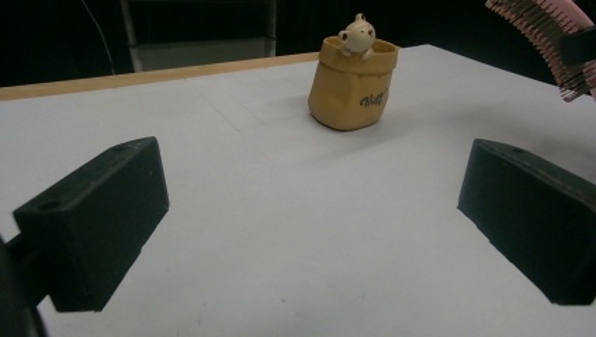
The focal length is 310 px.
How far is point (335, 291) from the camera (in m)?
0.17
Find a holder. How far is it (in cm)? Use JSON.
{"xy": [353, 84], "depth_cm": 28.3}
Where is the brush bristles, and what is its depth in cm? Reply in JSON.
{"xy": [546, 32], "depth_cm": 23.6}
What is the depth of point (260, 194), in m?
0.22
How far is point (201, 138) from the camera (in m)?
0.28
